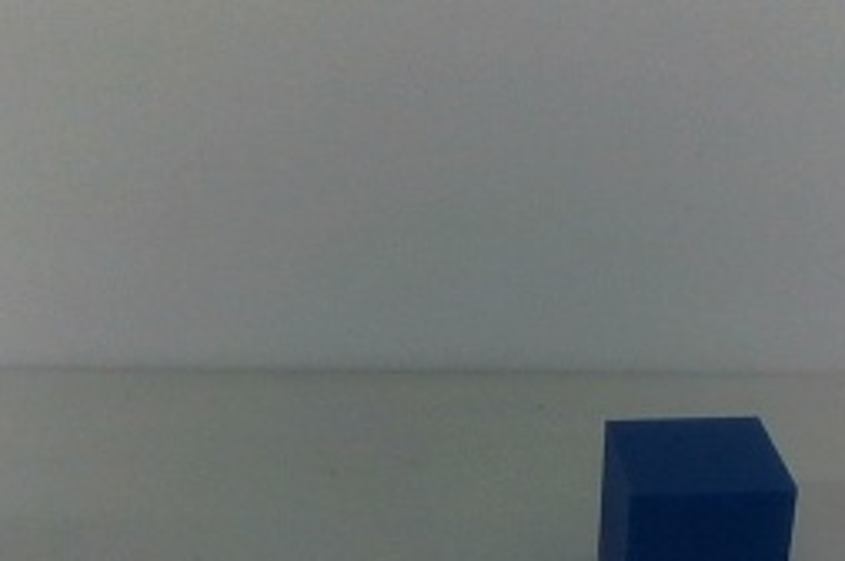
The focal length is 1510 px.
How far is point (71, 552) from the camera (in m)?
0.51
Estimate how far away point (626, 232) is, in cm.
63.0
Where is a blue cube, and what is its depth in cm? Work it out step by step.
Pixel: (699, 522)
Opposite edges: (602, 527), (793, 527)
Span in the image = 793 - 602 = 191 px
Physical span: about 5.8 cm
Distance from the camera = focal length * physical span / span in the image = 1510 * 5.8 / 191 = 45.9 cm
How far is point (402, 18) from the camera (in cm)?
58.7
